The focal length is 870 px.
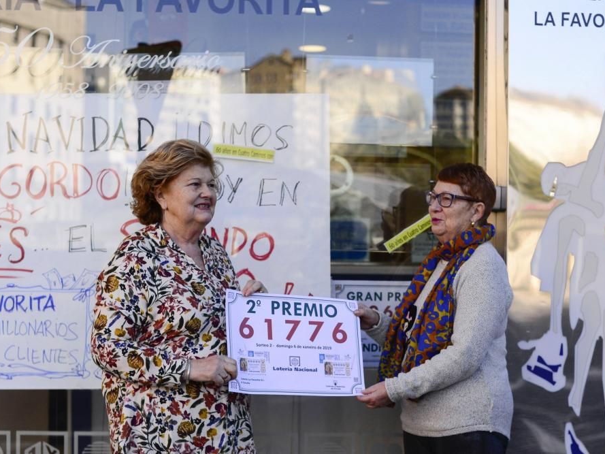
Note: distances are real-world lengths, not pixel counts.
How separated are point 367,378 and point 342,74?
1.52 m

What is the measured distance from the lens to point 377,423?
4.34 m

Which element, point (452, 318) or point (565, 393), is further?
point (565, 393)

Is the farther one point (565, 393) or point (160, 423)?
point (565, 393)

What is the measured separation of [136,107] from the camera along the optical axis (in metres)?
4.26

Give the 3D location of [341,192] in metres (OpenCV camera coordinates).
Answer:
(0.19, -0.17, 4.34)

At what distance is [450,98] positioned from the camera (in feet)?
14.4

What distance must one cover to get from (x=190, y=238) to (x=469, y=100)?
72.0 inches

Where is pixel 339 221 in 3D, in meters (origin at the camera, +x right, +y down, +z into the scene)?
(0.19, -0.03, 4.33)

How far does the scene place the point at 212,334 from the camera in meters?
3.17

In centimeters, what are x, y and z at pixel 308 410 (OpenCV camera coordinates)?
(3, 92, 434)

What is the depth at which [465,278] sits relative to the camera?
327cm

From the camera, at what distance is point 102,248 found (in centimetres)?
419

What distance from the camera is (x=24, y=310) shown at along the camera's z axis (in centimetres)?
416

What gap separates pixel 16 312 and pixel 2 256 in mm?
278

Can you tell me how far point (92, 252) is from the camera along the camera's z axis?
165 inches

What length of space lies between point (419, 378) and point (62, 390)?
1949mm

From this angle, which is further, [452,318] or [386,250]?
[386,250]

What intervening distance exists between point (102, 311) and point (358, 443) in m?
1.82

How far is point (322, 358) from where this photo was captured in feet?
11.1

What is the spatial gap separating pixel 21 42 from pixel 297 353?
2.17 m
